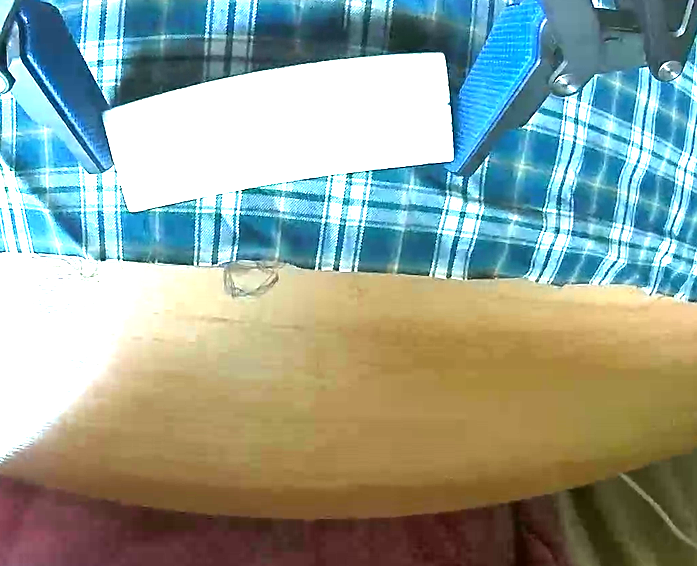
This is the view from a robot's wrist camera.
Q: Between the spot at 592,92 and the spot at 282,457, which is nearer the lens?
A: The spot at 592,92 is nearer the lens.
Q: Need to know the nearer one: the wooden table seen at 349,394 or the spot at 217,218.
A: The spot at 217,218 is closer to the camera.
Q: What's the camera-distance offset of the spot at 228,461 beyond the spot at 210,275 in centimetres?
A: Close to 5.3 centimeters.
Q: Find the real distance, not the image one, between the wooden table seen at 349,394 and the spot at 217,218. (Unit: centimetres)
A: approx 10.0 centimeters
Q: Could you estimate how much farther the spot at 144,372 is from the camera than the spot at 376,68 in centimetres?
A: Roughly 6.7 centimeters farther from the camera.
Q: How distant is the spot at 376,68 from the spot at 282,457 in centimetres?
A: My estimate is 18.4 centimeters.
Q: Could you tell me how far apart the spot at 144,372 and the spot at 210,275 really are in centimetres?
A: My estimate is 6.1 centimeters.
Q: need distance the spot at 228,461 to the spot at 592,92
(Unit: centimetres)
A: Roughly 24.0 centimeters.
